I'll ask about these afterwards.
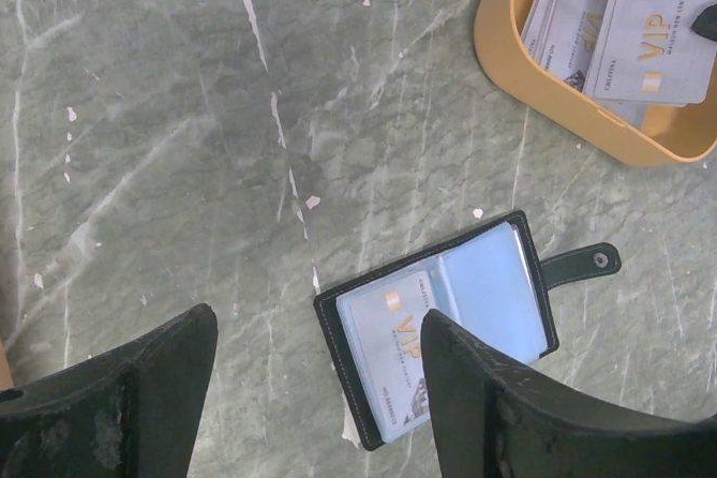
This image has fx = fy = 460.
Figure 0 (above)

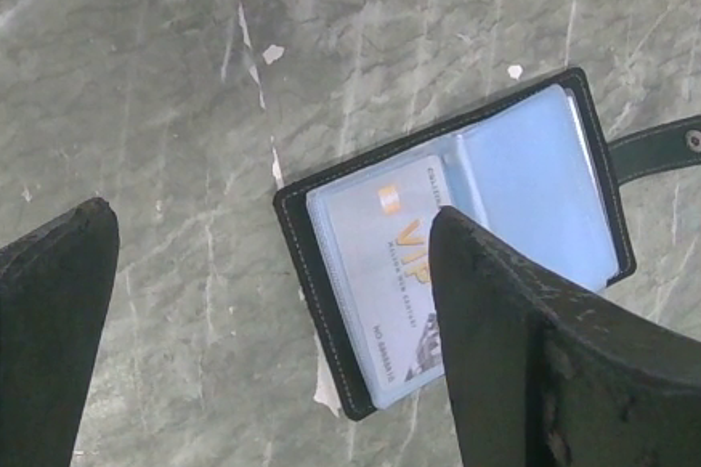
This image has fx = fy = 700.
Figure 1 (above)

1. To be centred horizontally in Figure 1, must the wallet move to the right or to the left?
Left.
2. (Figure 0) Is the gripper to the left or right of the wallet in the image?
Left.
